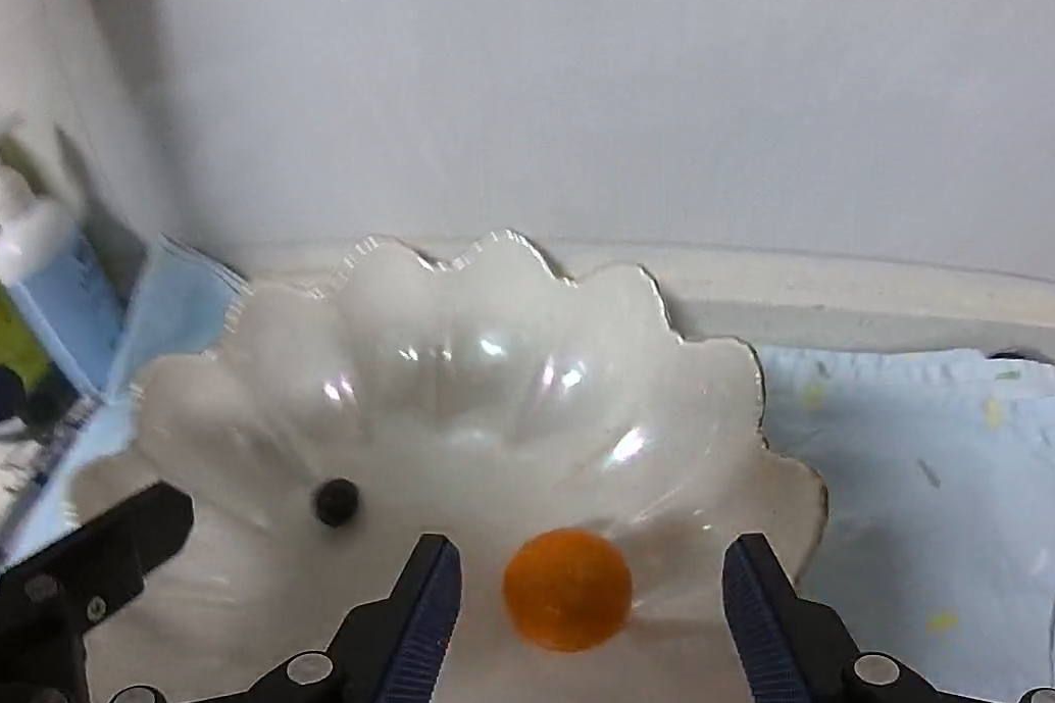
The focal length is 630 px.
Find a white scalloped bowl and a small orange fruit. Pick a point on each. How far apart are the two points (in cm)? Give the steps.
White scalloped bowl: pixel (494, 400), depth: about 28.7 cm
Small orange fruit: pixel (568, 585), depth: about 20.2 cm
Offset across the image: about 6.9 cm
Depth offset = 28.7 - 20.2 = 8.5 cm
Total distance = sqrt(offset across the image^2 + depth offset^2) = sqrt(6.9^2 + 8.5^2) = 10.9 cm
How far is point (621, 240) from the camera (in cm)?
29.6
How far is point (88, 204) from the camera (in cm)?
28.6
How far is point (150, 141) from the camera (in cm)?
25.6
